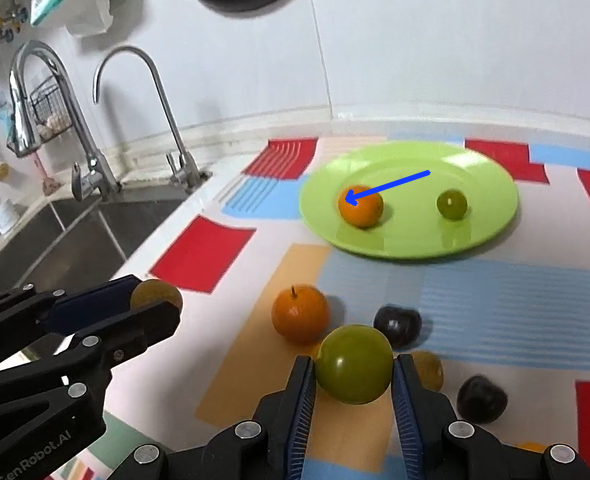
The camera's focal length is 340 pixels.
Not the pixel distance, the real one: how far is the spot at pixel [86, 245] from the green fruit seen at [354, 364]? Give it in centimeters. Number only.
57.7
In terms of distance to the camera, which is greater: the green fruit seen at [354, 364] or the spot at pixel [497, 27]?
spot at pixel [497, 27]
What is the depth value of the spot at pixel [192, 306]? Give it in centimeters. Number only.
29.0
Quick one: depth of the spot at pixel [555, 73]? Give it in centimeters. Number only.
29.7
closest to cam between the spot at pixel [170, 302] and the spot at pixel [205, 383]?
spot at pixel [170, 302]
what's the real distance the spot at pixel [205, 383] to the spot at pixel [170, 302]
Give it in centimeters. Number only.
10.1
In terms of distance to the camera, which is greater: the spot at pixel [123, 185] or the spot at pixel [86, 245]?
spot at pixel [123, 185]
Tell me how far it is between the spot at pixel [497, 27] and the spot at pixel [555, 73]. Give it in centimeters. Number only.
9.3
